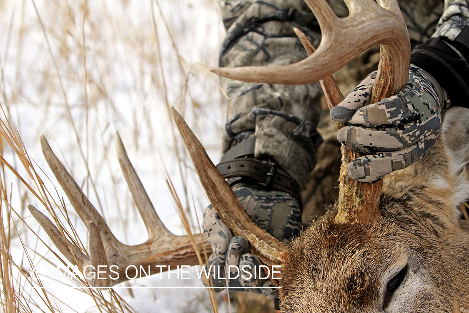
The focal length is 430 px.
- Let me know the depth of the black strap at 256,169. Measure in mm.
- 631 millimetres
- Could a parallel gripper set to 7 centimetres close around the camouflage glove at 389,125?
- no
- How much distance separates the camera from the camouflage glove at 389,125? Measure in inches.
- 17.8 inches
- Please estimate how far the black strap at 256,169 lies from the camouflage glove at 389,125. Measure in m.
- 0.227 metres
